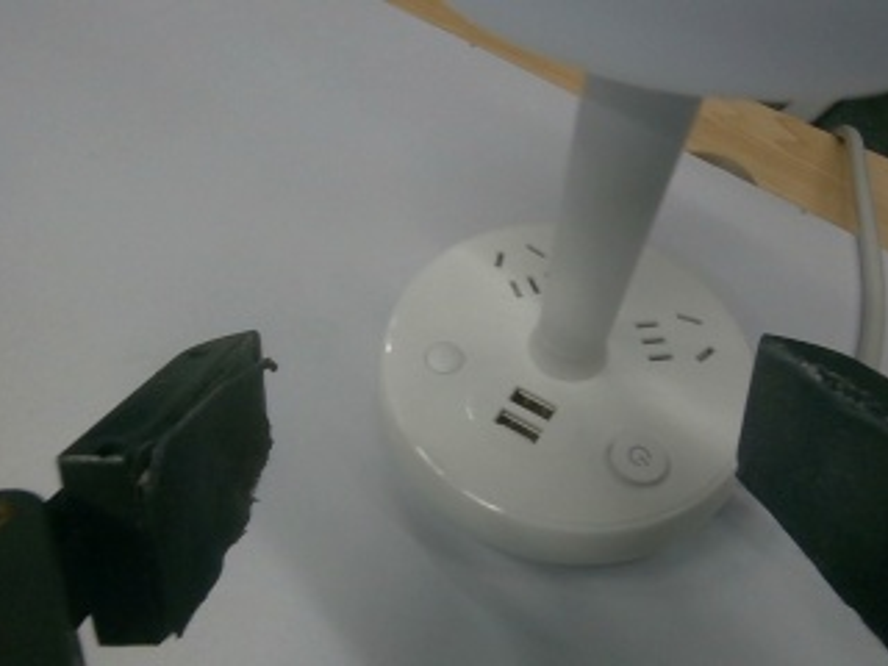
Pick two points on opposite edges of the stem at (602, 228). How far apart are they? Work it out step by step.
Physical size: about 2.1 cm
Edges: (561, 213), (644, 243)
Size in the image = sqrt((644 - 561)^2 + (243 - 213)^2) = 88 px
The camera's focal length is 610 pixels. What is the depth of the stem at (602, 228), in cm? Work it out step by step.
Distance = focal length * physical size / size in the image = 610 * 2.1 / 88 = 14.6 cm
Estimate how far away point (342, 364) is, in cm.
22.0
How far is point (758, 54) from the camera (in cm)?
8.2
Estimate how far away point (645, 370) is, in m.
0.185
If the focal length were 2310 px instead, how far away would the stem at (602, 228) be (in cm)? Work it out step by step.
Distance = focal length * physical size / size in the image = 2310 * 2.1 / 88 = 55.1 cm
